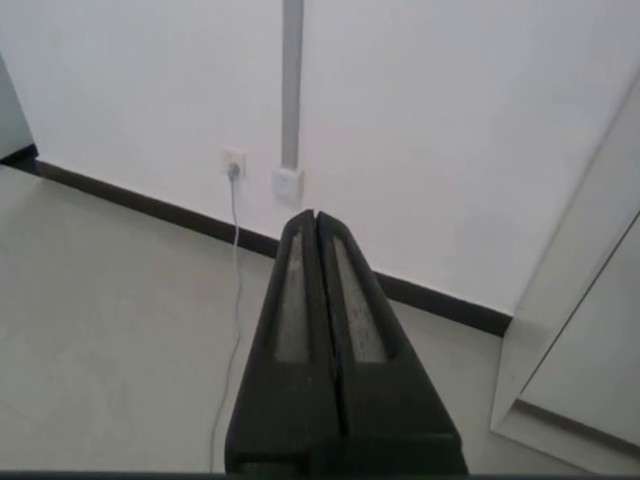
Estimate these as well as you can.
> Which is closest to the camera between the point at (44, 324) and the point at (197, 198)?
the point at (44, 324)
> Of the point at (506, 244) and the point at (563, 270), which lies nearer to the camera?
the point at (563, 270)
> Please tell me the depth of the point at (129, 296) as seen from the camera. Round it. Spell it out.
forty-two inches
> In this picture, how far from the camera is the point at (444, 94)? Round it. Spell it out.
thirty-two inches
